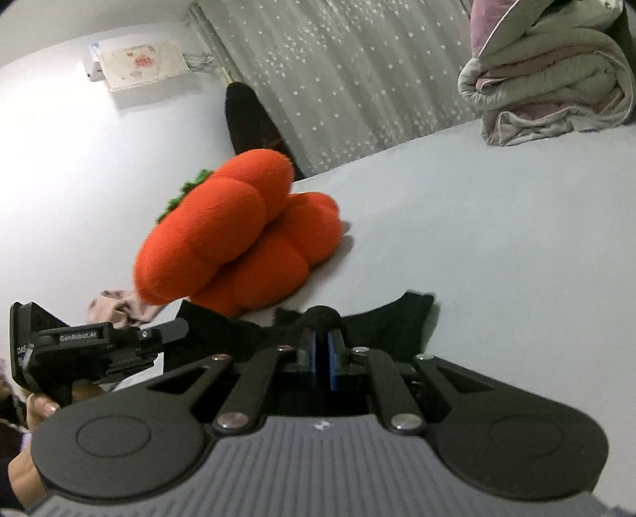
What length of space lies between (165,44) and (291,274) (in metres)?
2.61

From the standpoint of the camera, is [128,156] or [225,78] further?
[225,78]

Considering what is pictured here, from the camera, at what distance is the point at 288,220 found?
516 millimetres

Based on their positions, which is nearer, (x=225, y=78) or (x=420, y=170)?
(x=420, y=170)

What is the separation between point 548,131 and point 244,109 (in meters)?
2.29

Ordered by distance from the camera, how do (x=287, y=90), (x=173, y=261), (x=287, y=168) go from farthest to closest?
(x=287, y=90) → (x=287, y=168) → (x=173, y=261)

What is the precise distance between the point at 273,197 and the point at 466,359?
363 millimetres

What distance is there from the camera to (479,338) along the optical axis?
23.0 centimetres

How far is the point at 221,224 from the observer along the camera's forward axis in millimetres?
402

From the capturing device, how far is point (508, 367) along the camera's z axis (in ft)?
0.62

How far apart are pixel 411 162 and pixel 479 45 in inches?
17.66

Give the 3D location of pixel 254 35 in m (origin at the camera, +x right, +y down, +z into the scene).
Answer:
(-0.574, -2.018, 1.968)

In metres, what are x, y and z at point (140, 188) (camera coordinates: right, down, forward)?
(-1.205, -0.511, 1.669)

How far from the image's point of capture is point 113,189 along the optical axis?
1.51 metres

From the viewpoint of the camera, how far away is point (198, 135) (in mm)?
2077

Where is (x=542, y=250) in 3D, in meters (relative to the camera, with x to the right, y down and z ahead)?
(0.255, -0.016, 0.265)

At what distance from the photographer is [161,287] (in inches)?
16.59

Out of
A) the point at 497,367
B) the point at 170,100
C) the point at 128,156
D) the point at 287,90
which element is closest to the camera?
the point at 497,367

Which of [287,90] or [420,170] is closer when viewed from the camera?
[420,170]

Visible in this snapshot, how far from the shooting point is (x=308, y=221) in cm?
51.3

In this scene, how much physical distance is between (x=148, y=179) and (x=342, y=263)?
1818mm

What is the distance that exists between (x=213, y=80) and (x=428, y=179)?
100.15 inches

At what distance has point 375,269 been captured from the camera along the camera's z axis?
43.2 cm
